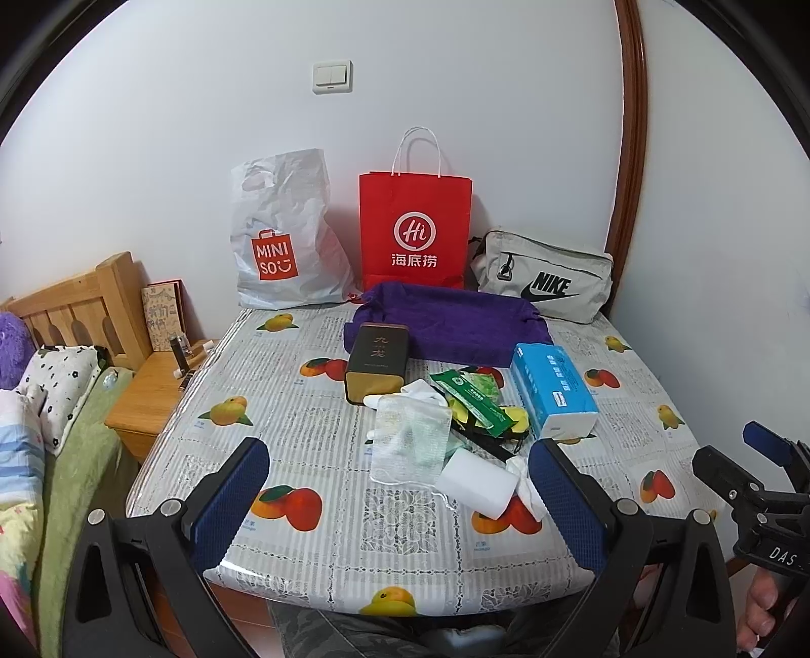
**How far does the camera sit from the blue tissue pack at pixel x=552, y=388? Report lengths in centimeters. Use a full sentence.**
The estimated depth of the blue tissue pack at pixel x=552, y=388 from the camera is 38.9cm.

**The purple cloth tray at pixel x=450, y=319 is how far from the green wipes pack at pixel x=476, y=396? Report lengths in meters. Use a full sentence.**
The purple cloth tray at pixel x=450, y=319 lies at a distance from the green wipes pack at pixel x=476, y=396 of about 0.250m.

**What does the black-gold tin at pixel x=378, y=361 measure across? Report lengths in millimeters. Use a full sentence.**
The black-gold tin at pixel x=378, y=361 is approximately 79mm in width.

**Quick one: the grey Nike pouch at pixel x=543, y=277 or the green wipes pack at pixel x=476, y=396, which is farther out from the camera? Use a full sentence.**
Of the green wipes pack at pixel x=476, y=396 and the grey Nike pouch at pixel x=543, y=277, the one with the larger depth is the grey Nike pouch.

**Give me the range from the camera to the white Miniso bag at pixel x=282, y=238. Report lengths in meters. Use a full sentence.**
In camera coordinates, the white Miniso bag at pixel x=282, y=238 has a depth of 0.519m.

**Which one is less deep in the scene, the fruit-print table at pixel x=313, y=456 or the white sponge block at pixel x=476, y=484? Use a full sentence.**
Looking at the fruit-print table at pixel x=313, y=456 and the white sponge block at pixel x=476, y=484, the camera sits closer to the white sponge block.

